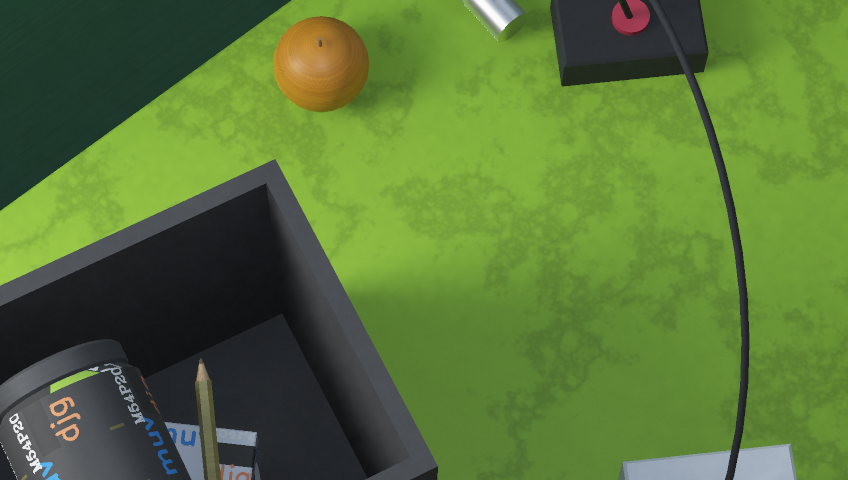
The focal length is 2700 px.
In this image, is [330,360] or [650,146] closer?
[330,360]

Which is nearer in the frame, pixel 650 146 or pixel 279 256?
pixel 279 256

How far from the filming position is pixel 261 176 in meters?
1.51

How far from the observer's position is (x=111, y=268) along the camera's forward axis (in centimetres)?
150.7

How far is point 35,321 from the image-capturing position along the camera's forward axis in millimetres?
1522

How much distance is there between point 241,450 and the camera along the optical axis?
60.52 inches

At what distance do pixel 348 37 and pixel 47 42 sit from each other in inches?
17.05

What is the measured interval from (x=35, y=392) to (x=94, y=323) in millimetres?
111

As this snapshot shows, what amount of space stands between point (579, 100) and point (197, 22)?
1.856ft

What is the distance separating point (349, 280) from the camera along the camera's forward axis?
171.9 cm

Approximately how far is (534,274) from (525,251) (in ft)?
0.06

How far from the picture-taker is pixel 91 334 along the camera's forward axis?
5.188 ft

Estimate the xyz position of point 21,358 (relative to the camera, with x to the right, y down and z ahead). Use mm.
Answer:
(-233, 68, 1562)

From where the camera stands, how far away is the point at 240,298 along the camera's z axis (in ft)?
5.41

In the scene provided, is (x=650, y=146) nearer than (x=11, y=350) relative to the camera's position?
No

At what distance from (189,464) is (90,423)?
96mm

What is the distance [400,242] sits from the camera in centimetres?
172.9

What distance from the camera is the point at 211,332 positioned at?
65.99 inches

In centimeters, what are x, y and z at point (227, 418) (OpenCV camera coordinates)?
(-12.2, 11.1, 168.3)

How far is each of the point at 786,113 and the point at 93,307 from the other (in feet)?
1.62

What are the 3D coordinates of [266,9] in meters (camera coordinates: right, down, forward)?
(-0.135, -0.198, 2.320)
